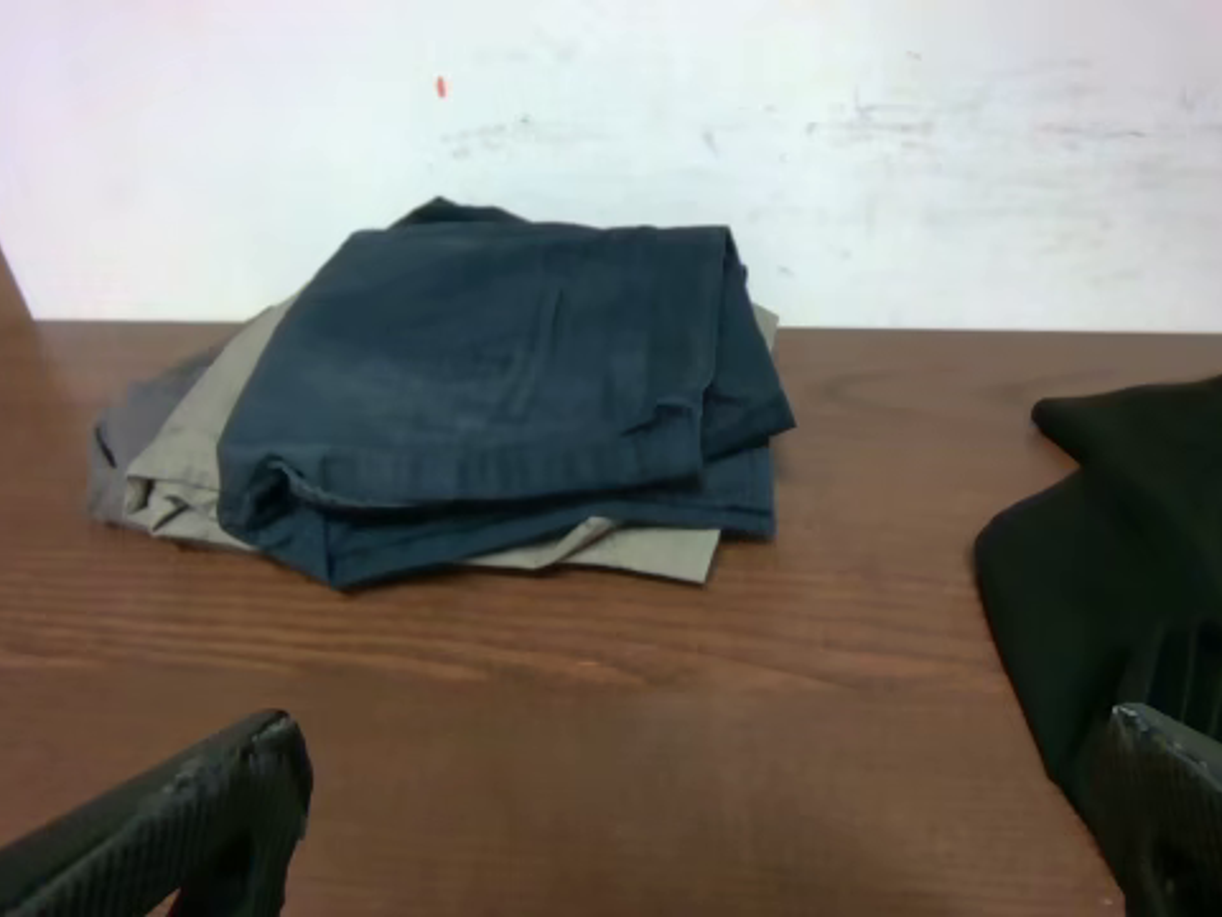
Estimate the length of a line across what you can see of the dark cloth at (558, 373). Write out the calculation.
True span: about 25.6 cm
Edge pixels: (235, 413), (765, 348)
Span in pixels = sqrt((765 - 235)^2 + (413 - 348)^2) = 534 px
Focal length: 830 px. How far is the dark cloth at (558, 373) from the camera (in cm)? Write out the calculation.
Distance from the camera = focal length * true span / span in pixels = 830 * 25.6 / 534 = 39.8 cm
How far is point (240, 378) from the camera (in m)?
0.416
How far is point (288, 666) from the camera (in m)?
0.335
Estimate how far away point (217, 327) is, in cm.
63.3
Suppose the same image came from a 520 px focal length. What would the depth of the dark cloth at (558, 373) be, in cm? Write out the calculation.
Distance from the camera = focal length * true span / span in pixels = 520 * 25.6 / 534 = 24.9 cm
